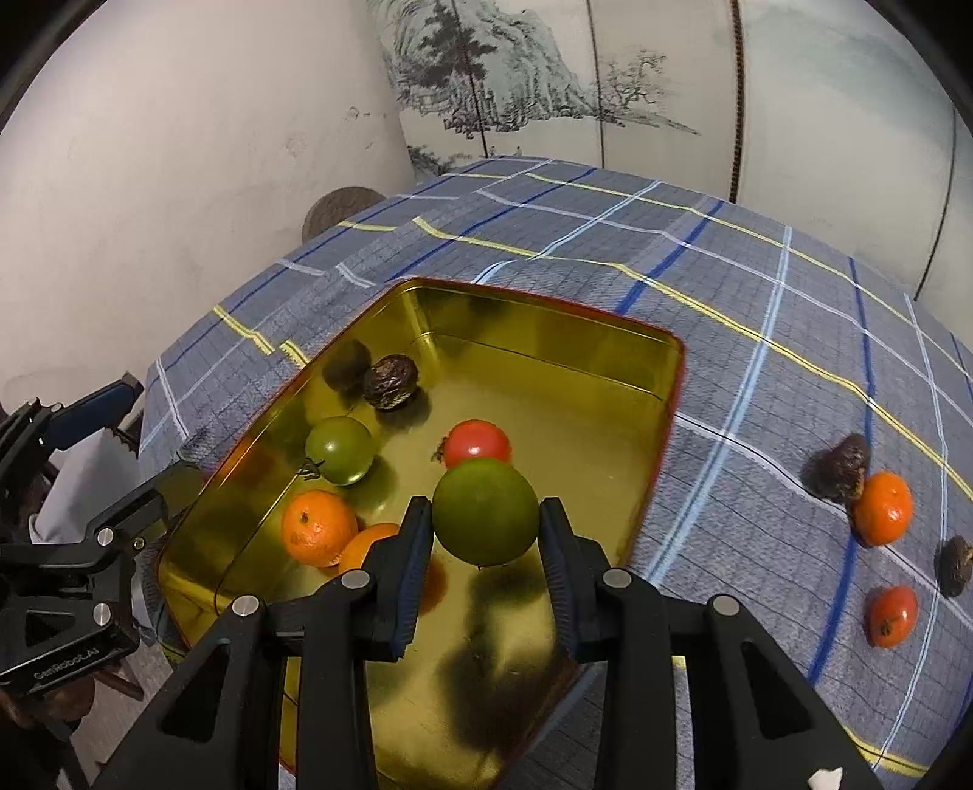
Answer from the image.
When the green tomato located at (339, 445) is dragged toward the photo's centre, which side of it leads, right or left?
Right.
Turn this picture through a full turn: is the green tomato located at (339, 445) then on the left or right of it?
Left.
